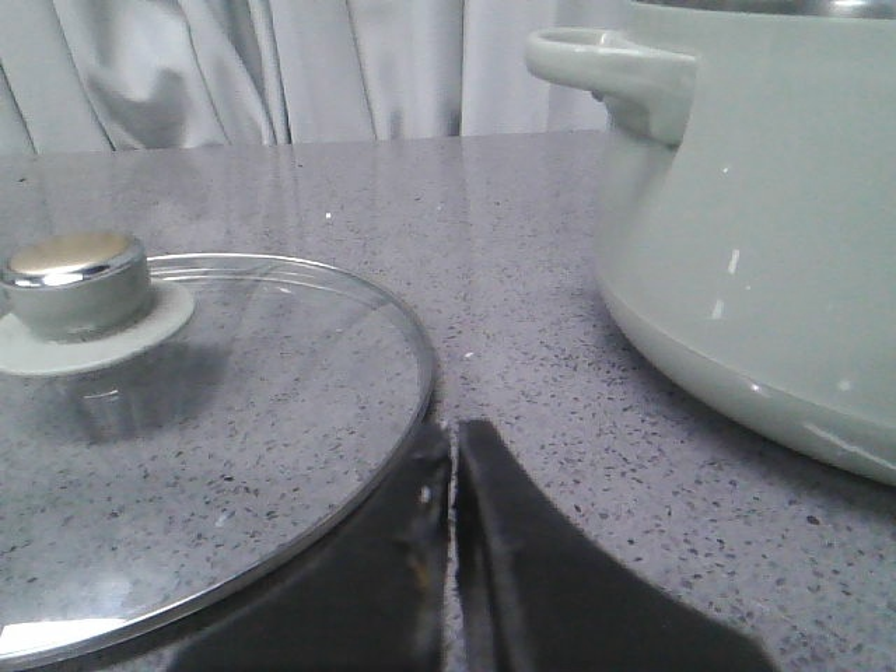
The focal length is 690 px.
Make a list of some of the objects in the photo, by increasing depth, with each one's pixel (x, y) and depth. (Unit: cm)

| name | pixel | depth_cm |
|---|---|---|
| glass pot lid | [137, 494] | 22.3 |
| white curtain | [76, 74] | 58.8 |

